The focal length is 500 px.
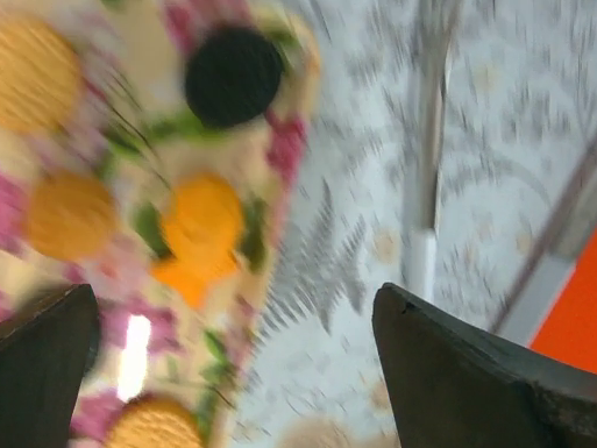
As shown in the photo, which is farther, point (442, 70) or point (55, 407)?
point (442, 70)

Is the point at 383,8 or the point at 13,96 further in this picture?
the point at 383,8

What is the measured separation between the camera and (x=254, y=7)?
8.97 inches

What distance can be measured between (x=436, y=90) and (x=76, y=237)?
7.35 inches

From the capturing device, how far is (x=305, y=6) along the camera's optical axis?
23.8 cm

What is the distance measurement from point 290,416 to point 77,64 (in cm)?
20.3

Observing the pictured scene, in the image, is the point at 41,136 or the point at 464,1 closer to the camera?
the point at 41,136

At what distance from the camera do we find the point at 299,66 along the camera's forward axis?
0.756 ft

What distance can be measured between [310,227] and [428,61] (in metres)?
0.100

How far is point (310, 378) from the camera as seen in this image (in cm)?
26.7

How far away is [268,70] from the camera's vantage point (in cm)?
22.4

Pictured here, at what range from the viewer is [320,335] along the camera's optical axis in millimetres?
265

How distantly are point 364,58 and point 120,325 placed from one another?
17.5 cm

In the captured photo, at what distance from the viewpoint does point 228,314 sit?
0.248 meters

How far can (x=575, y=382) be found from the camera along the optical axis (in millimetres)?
82

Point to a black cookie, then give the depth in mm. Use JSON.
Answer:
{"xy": [234, 75], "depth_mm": 221}

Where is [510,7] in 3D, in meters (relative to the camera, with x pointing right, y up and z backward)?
(0.102, 0.106, -0.262)

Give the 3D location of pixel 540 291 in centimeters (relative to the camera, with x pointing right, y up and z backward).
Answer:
(13.0, -3.7, -28.9)
